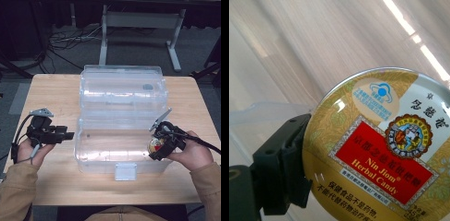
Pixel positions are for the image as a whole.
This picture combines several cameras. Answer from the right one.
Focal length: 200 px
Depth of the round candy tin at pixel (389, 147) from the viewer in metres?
0.070 metres

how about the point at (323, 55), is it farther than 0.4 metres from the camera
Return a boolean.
false

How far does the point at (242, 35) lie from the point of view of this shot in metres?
0.191 metres

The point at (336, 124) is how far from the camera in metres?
0.072 metres

